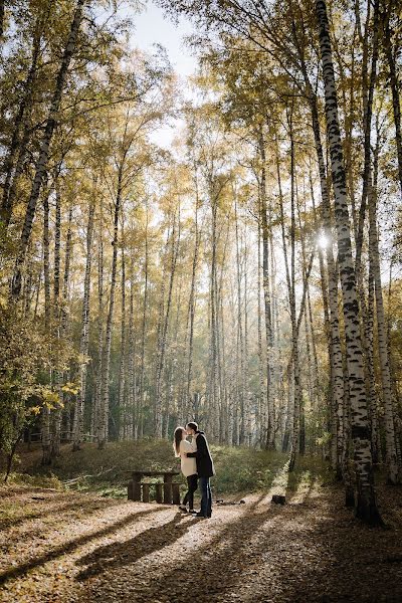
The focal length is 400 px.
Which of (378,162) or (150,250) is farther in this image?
(150,250)

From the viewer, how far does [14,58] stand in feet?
31.5

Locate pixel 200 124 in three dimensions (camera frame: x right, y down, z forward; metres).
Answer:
(-0.02, -8.72, 19.81)

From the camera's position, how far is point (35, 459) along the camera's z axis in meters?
17.6

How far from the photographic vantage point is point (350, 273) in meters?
6.67

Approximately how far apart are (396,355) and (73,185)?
16087 millimetres

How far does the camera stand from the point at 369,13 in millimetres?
8922

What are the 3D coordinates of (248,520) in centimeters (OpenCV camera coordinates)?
(87, 399, 736)

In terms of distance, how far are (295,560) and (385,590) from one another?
1.21m

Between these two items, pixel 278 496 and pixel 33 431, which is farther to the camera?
pixel 33 431

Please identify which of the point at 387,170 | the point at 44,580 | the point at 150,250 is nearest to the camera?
the point at 44,580

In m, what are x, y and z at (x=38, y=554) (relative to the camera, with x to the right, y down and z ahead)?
(-1.72, 2.68, 4.27)

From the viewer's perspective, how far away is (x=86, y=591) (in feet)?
11.9

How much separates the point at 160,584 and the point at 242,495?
8.49m

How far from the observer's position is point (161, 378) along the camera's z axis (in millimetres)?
21031

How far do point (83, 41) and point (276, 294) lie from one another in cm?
1798

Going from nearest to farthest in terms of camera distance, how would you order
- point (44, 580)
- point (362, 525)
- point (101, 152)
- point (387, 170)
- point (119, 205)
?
point (44, 580) < point (362, 525) < point (387, 170) < point (101, 152) < point (119, 205)

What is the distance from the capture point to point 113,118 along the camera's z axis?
53.5 ft

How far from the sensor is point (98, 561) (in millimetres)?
4371

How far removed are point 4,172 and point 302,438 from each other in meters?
15.5

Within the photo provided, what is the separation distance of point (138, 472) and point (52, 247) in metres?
14.1

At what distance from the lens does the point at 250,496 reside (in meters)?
11.2

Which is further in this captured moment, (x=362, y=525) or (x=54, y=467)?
(x=54, y=467)
